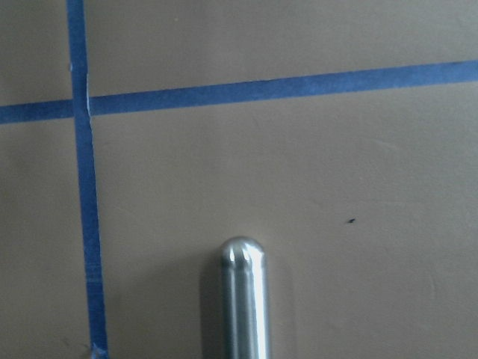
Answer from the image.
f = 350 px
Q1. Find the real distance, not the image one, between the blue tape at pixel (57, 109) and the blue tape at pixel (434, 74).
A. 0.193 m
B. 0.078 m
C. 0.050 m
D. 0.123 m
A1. A. 0.193 m

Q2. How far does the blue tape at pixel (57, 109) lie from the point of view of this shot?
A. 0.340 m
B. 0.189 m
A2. B. 0.189 m

